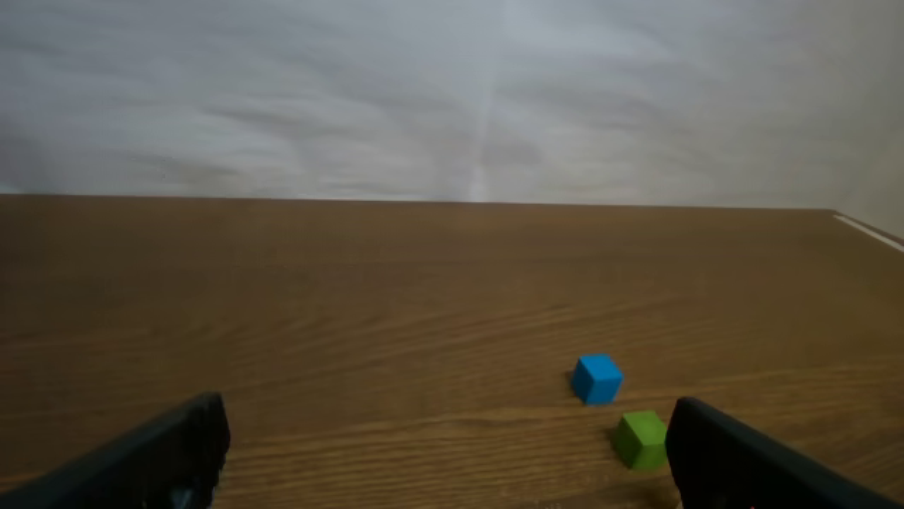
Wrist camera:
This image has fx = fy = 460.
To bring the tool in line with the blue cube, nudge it right.
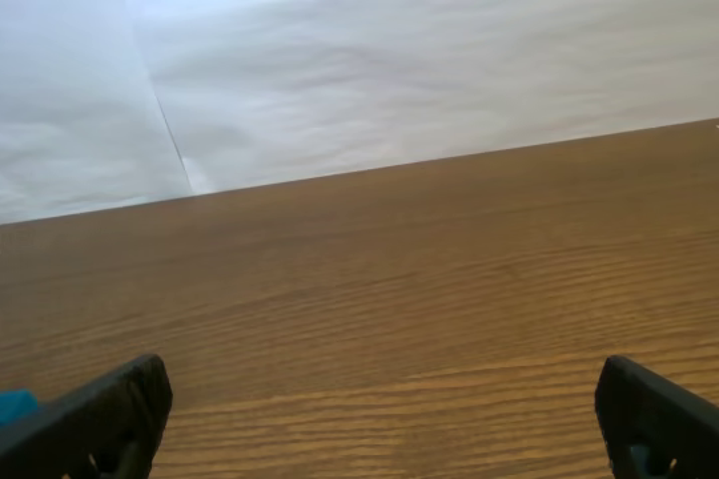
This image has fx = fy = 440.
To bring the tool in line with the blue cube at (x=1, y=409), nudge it left.
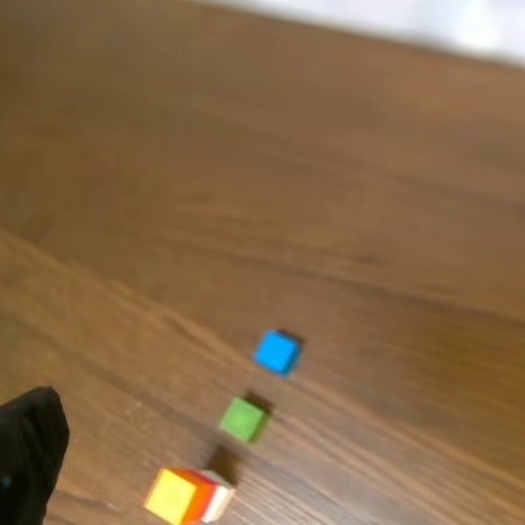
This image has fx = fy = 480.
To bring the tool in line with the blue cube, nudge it left.
